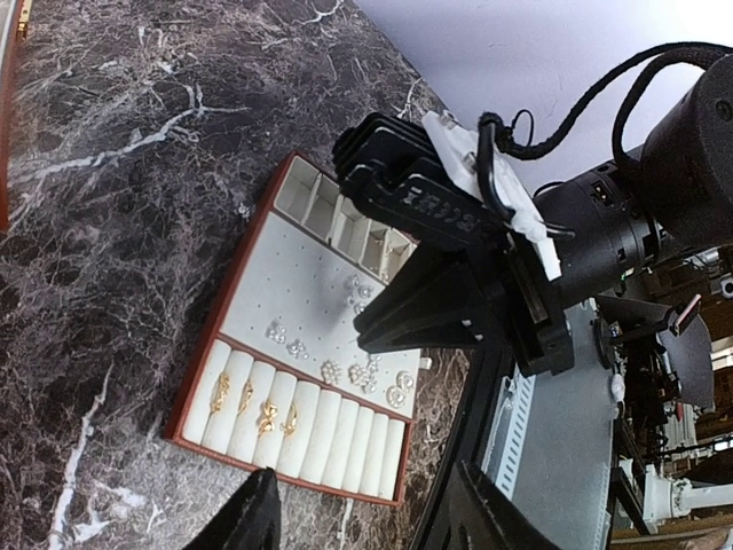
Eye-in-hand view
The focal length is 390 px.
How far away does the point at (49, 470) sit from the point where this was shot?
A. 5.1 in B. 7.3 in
A.

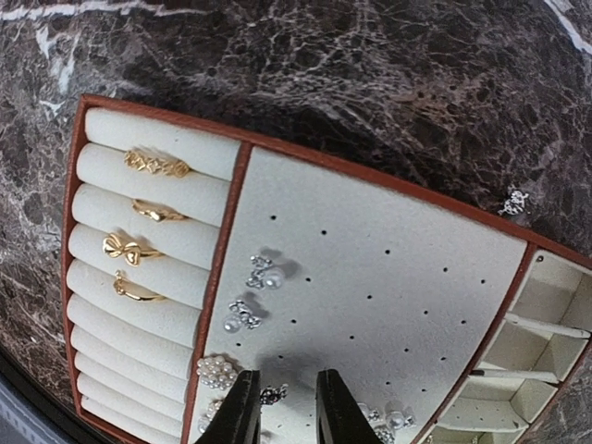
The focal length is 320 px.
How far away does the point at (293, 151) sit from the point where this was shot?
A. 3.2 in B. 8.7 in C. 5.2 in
A.

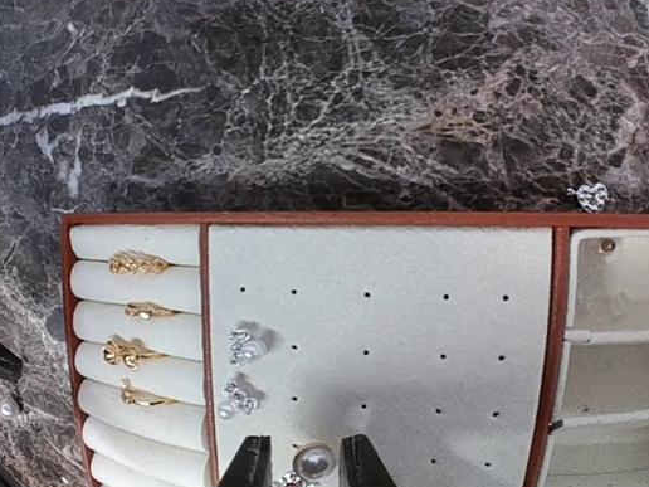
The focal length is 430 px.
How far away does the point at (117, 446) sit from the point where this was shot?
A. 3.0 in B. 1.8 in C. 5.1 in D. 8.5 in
C.

